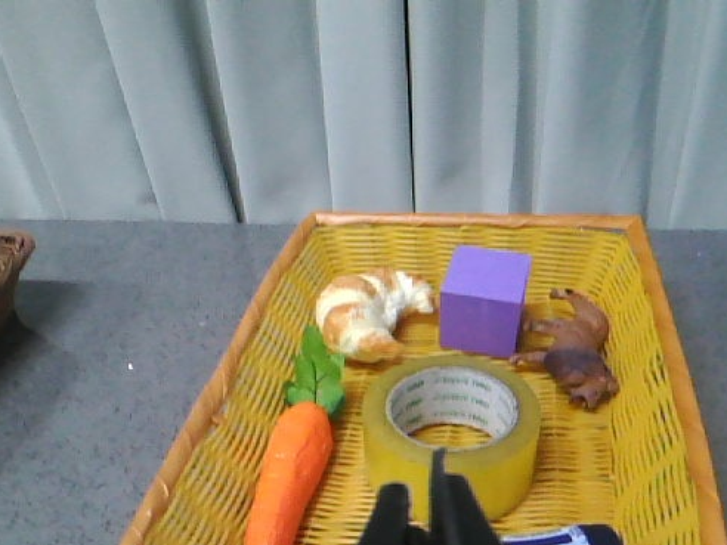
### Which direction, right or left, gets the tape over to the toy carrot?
Left

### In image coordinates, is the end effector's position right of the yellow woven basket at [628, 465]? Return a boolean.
False

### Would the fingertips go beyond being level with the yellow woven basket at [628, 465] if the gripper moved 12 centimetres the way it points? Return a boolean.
False

